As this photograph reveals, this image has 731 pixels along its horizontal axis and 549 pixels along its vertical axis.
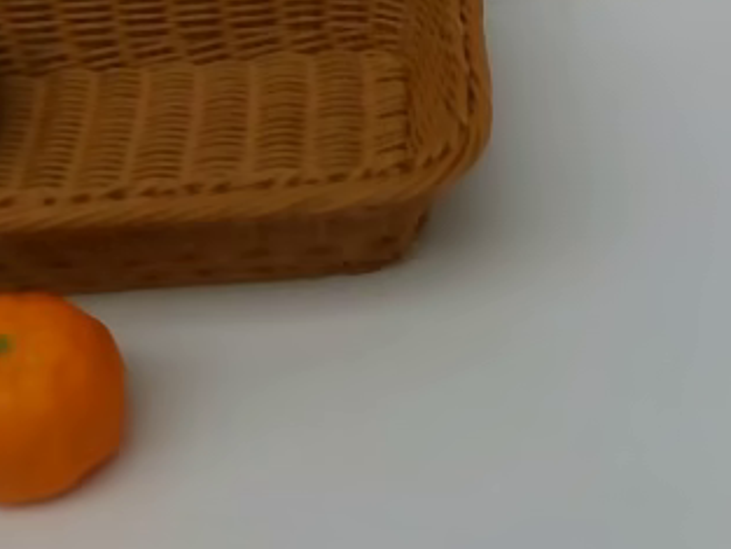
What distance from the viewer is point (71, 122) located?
0.619 metres

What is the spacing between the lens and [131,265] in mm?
535

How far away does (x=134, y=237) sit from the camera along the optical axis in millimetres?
514

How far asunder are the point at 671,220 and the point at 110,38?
0.261m

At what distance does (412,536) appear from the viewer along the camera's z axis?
45.4 centimetres

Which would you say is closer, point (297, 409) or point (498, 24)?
point (297, 409)

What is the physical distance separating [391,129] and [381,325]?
0.339ft

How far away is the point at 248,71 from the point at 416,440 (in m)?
0.222

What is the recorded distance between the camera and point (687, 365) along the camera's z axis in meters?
0.493

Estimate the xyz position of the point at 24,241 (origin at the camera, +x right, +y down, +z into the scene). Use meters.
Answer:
(-0.122, -0.011, 0.513)

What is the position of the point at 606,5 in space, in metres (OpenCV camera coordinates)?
(0.112, -0.124, 0.663)

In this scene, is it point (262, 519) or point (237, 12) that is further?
point (237, 12)

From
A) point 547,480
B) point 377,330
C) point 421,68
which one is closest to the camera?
point 547,480

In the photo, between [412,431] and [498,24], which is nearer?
[412,431]

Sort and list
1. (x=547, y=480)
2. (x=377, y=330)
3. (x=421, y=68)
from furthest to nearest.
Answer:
(x=421, y=68) > (x=377, y=330) > (x=547, y=480)

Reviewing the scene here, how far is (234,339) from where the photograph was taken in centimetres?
53.1

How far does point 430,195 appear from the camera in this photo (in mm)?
488

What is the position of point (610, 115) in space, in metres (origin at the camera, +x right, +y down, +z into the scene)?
(0.104, -0.067, 0.603)

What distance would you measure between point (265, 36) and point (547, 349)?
21.6 cm

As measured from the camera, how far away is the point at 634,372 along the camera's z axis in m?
0.495

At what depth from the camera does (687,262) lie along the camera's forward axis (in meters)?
0.532

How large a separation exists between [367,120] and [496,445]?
179 mm

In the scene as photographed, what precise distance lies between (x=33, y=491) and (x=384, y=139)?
21.1cm
